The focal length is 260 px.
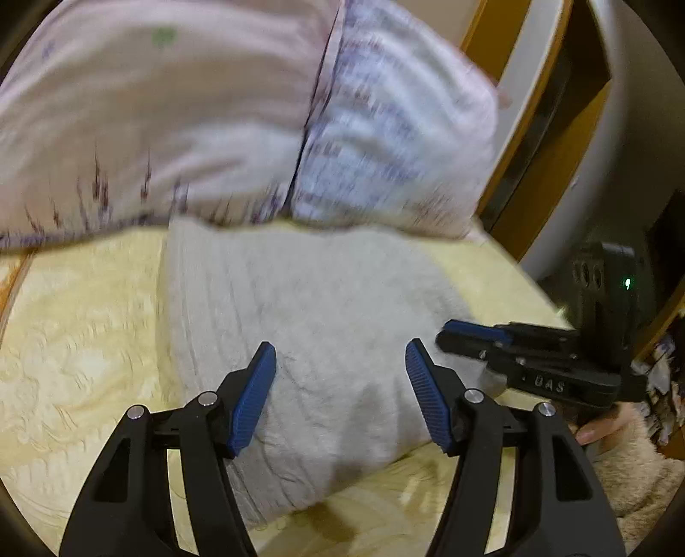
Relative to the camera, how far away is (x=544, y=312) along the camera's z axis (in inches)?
17.22

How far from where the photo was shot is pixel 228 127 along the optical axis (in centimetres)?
22.1

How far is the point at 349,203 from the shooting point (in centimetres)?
32.6

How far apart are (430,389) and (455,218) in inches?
16.58

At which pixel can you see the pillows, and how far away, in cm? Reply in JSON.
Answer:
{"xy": [214, 111], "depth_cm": 20.1}

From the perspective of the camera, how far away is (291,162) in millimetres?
295

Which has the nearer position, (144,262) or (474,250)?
(144,262)

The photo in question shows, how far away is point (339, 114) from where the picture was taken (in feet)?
0.924

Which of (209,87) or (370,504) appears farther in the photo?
(209,87)

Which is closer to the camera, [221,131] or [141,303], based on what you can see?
[141,303]

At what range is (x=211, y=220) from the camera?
0.259 metres

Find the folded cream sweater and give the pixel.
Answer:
(326, 343)

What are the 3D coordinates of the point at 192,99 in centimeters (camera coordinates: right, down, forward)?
(-14.0, -16.7, 17.6)

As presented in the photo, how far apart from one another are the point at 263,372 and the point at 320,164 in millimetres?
267

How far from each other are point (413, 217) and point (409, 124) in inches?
5.61

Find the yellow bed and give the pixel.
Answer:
(77, 369)

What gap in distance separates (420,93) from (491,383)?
0.366 meters

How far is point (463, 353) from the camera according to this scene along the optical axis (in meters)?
0.183

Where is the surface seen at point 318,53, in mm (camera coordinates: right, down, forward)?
(-28, -270, 232)

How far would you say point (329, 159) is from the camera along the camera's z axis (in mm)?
299
